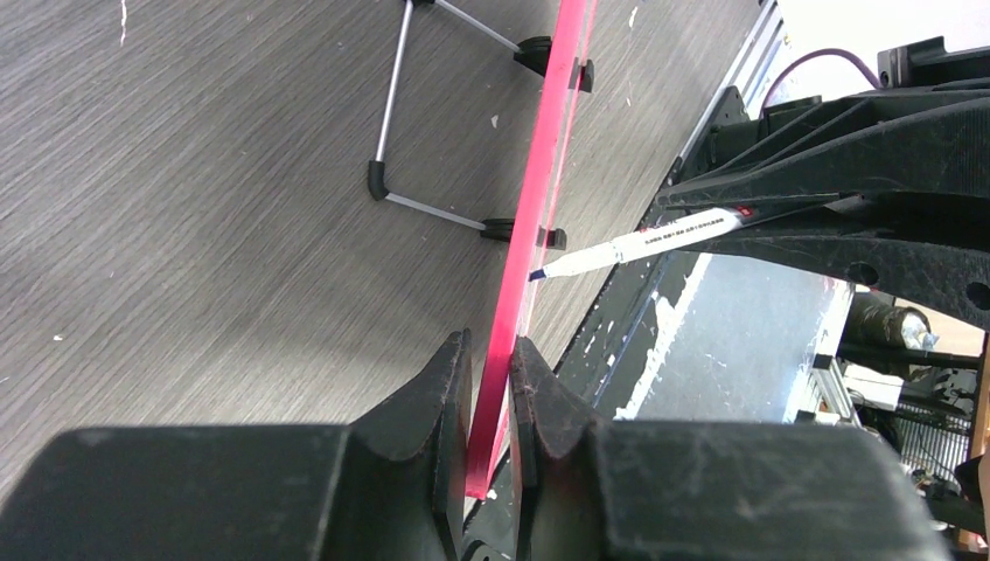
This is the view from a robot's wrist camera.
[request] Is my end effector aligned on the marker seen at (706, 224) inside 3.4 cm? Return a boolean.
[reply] False
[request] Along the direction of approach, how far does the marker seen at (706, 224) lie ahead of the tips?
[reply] 5.4 cm
